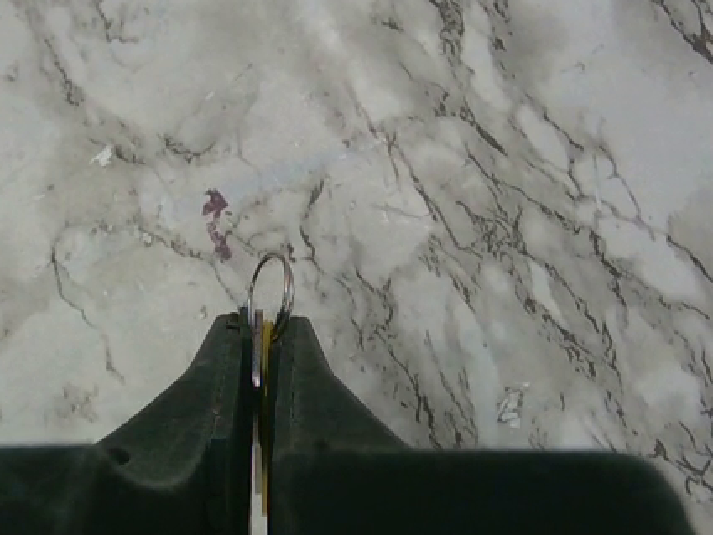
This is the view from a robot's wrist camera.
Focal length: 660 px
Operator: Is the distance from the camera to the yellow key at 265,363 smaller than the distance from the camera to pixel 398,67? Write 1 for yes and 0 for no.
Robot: 1
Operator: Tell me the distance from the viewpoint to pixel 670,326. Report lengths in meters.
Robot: roughly 0.203m
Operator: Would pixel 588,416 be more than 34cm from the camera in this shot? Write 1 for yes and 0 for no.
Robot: 0
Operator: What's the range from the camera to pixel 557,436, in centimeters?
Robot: roughly 20.2cm
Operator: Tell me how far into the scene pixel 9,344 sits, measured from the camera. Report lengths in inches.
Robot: roughly 8.7in
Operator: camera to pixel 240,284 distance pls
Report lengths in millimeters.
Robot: roughly 217mm
